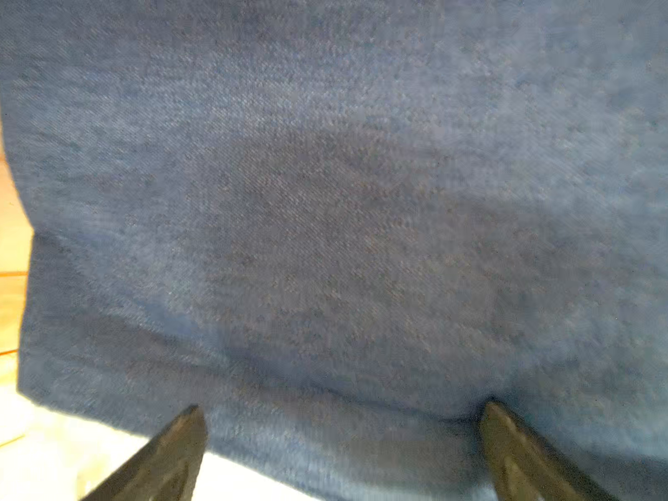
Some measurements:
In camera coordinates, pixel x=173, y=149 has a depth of 10 cm.
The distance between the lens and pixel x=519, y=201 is 8 cm.
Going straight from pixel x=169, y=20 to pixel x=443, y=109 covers 8 cm.
